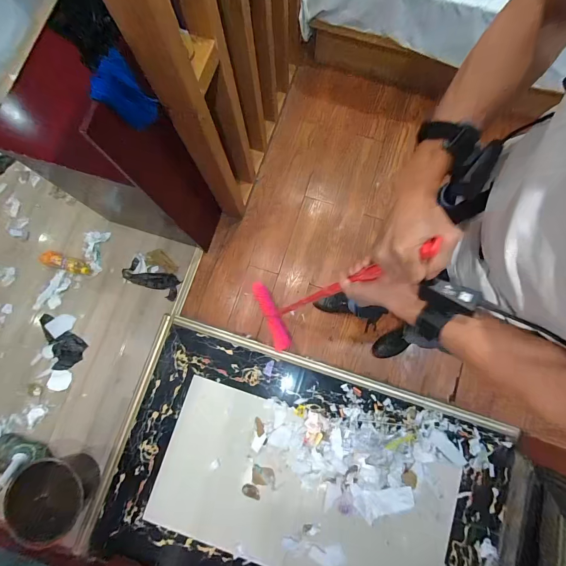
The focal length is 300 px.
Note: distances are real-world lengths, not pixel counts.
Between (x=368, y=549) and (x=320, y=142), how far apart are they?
1.78m

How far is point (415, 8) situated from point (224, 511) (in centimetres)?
210.8

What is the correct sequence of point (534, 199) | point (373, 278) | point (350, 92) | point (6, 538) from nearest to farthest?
point (534, 199) < point (373, 278) < point (6, 538) < point (350, 92)

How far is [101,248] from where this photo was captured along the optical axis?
4.633 feet

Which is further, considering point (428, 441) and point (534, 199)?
point (428, 441)

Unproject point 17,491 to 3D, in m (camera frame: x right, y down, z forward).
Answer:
(-0.985, 0.774, 1.118)

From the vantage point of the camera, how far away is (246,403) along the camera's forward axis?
1294mm

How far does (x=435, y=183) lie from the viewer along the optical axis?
1.137 feet

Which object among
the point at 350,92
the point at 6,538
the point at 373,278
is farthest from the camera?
the point at 350,92

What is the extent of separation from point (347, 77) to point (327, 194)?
0.56 meters

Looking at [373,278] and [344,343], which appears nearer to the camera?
[373,278]

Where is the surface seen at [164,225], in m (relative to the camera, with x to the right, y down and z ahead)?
(-0.524, -0.253, 1.338)

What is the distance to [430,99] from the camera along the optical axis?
142.1cm

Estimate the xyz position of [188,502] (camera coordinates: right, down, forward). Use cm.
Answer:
(-38.3, 88.8, 122.2)

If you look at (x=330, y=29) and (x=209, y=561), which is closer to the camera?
(x=209, y=561)

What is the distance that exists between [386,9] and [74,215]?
63.83 inches

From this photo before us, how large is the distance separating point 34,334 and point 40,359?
12.3 centimetres

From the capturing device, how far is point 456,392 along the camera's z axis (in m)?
1.28

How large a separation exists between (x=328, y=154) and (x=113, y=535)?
1.92 metres

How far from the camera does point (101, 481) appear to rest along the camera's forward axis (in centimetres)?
124.1

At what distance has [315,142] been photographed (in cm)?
152.0

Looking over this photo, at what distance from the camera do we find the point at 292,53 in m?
1.41

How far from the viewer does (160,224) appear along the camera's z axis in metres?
1.33
